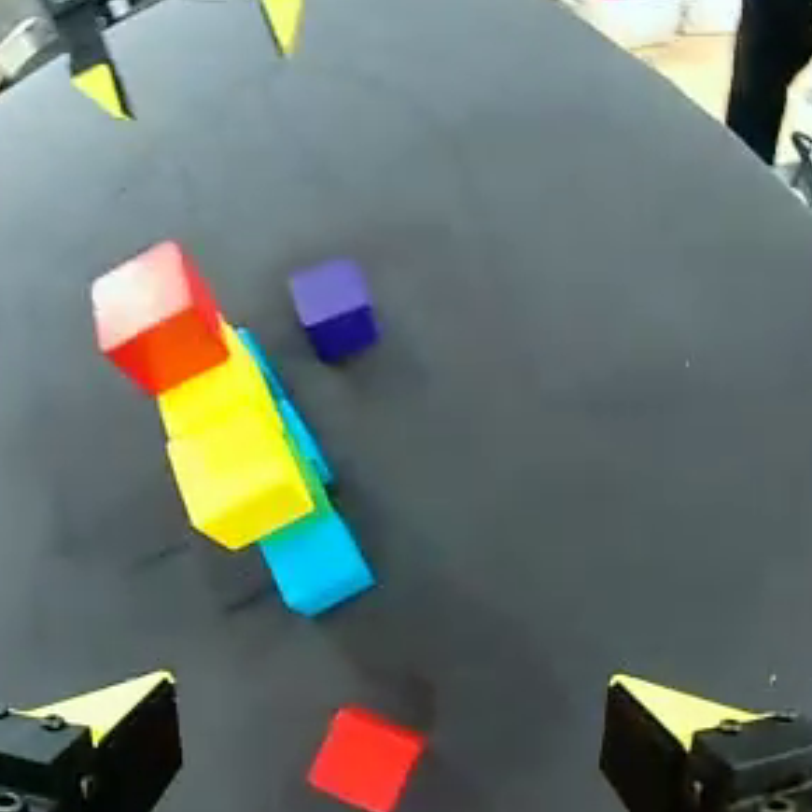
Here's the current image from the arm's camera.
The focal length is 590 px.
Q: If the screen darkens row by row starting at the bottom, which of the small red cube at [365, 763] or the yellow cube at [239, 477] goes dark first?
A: the small red cube
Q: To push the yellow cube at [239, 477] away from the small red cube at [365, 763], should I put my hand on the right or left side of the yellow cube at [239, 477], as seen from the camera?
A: right
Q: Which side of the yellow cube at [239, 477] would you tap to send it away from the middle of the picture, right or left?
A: right
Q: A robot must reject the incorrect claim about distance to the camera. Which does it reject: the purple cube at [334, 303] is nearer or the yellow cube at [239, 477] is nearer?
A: the purple cube is nearer
